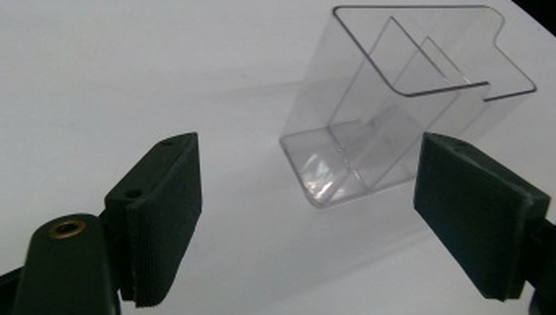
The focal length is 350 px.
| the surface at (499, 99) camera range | 187 mm |
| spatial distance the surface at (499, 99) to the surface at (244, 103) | 161 mm |
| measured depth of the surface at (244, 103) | 257 mm |
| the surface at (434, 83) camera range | 171 mm |
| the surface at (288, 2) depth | 348 mm |
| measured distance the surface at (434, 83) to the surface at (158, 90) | 175 mm |
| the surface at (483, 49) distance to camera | 224 mm |
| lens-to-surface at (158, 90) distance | 244 mm |
